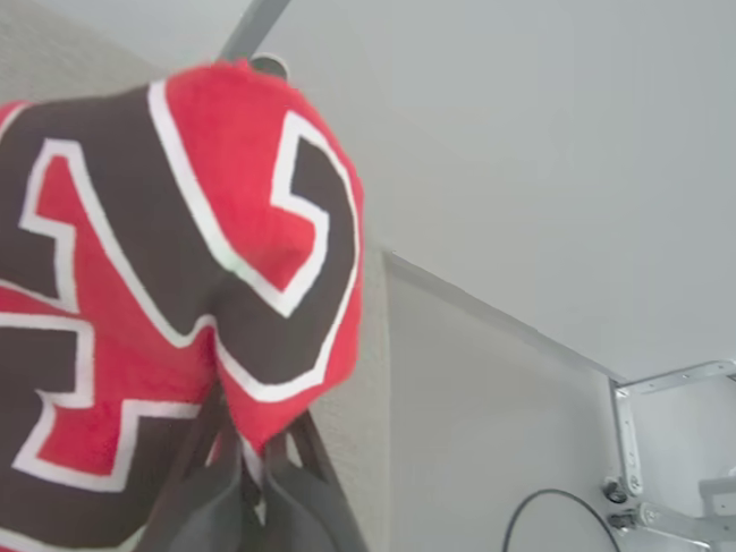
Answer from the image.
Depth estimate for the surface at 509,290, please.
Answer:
Around 89.2 centimeters
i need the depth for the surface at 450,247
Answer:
Around 79.4 centimeters
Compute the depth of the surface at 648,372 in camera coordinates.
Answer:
Around 112.4 centimeters
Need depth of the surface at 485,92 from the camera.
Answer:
Around 58.0 centimeters
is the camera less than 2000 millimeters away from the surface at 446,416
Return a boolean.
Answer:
True
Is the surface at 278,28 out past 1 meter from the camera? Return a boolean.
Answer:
False
